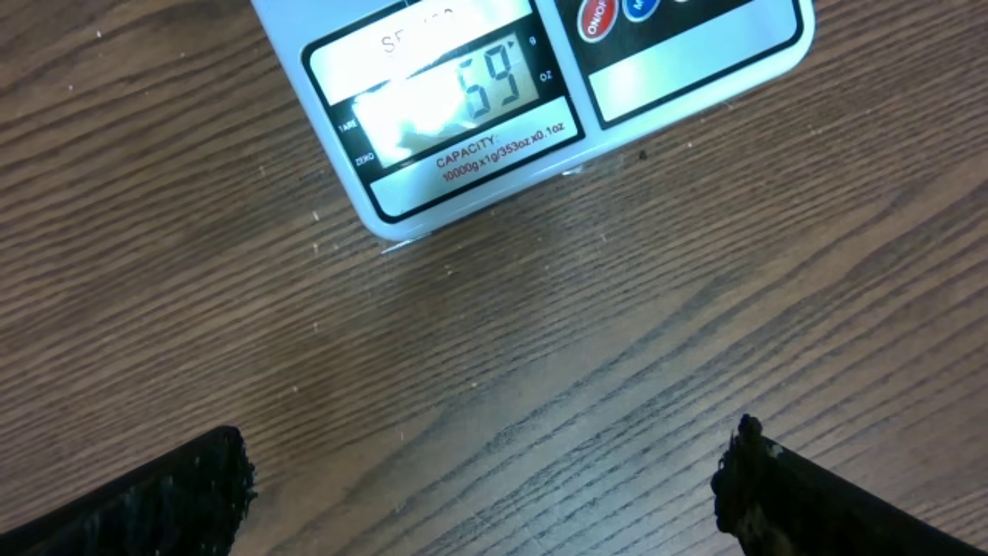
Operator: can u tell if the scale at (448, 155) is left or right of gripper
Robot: It's left for the scale at (448, 155).
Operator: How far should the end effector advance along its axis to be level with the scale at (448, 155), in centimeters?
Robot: Around 8.3 centimeters forward.
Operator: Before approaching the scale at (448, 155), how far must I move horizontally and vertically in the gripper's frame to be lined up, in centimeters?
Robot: The gripper should go 1.4 centimeters left and 3.9 centimeters up.
